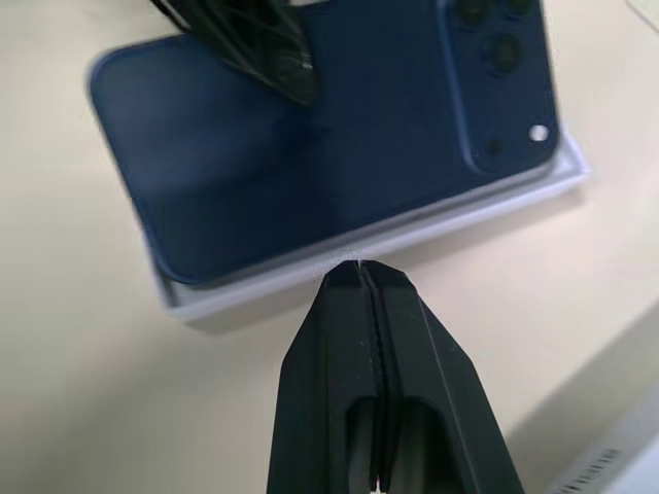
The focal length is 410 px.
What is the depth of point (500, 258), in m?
0.154
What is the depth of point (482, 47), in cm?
13.1
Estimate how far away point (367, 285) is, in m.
0.080
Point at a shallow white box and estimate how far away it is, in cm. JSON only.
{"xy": [193, 304], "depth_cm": 13.7}
